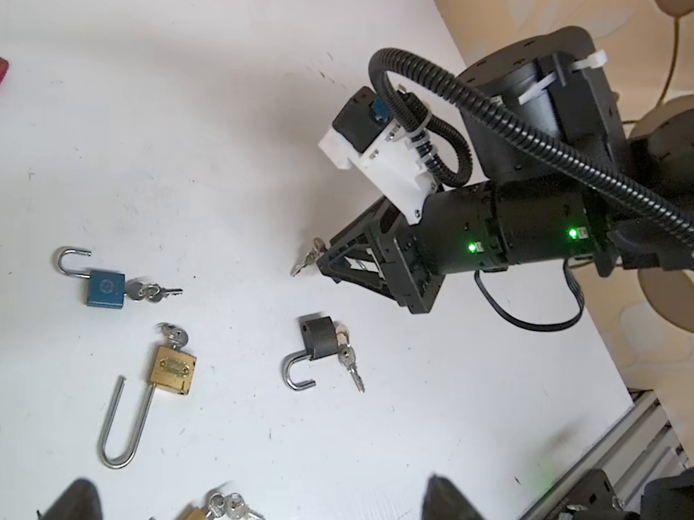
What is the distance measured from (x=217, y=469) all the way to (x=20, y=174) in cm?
24.7

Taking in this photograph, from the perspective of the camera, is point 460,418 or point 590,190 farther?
point 460,418

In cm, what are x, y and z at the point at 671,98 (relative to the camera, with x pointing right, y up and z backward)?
(40.9, 19.8, -68.4)

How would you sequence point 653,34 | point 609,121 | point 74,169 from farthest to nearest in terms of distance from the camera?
point 653,34 > point 74,169 > point 609,121

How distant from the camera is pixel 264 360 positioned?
0.38 meters

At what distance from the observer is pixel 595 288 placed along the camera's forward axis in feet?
2.57

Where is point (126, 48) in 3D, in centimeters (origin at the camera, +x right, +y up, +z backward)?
(-20.6, 18.4, -39.9)

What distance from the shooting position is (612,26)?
710 millimetres

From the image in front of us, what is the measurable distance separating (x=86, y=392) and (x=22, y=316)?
0.208ft

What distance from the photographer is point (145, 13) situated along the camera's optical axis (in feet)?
1.40

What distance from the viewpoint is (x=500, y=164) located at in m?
0.29

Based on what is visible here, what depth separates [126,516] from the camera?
0.937 ft

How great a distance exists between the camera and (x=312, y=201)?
1.565 feet

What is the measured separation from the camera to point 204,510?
0.32 meters

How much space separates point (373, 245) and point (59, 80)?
0.934 feet

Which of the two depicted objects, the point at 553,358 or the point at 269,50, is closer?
the point at 269,50

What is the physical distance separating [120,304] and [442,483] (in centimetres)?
28.1

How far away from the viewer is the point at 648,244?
10.77 inches

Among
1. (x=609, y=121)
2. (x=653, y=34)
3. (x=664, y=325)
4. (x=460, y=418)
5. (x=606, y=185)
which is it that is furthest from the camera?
(x=664, y=325)

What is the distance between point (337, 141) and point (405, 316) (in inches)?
8.58

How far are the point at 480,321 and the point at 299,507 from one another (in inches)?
11.82

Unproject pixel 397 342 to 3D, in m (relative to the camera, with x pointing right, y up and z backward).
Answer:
(0.045, -0.075, -0.483)

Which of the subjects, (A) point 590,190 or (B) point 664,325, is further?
(B) point 664,325
